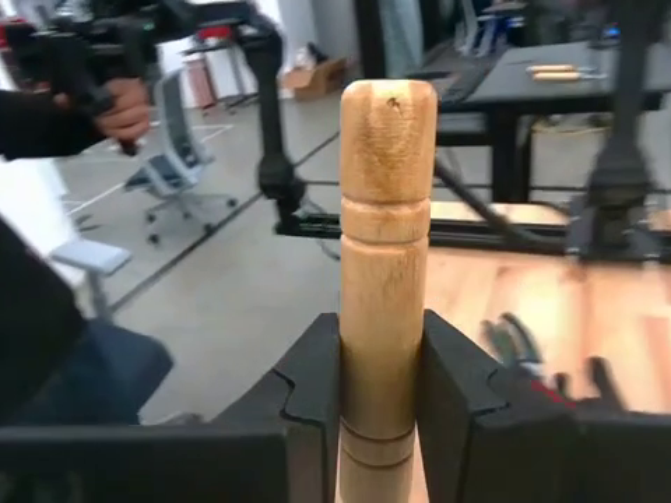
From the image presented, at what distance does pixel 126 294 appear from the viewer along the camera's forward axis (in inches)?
98.76

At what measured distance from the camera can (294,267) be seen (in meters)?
2.461

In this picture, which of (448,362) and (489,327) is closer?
(448,362)

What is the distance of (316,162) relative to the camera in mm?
3801

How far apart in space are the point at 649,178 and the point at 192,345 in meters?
1.843

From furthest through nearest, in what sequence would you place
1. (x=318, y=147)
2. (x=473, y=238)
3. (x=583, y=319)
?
1. (x=318, y=147)
2. (x=473, y=238)
3. (x=583, y=319)

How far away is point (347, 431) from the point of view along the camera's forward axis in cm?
9.3

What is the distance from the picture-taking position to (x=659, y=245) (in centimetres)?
70.5

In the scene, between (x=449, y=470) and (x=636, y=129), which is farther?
(x=636, y=129)

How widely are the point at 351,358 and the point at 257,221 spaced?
299.8 cm

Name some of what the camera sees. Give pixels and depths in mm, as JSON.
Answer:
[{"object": "dark sleeve", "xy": [34, 126], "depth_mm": 632}, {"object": "wooden-handled trowel", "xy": [386, 210], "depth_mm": 78}]

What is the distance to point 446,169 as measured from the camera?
0.768 meters

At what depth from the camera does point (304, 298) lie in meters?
2.202

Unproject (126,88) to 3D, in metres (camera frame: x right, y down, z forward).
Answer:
(-0.271, -0.211, 0.579)

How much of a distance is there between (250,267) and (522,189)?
5.306 ft

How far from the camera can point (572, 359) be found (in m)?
0.574

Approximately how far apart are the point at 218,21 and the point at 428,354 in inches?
30.66

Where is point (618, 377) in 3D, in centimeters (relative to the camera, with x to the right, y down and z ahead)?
(33.6, 15.1, 53.9)
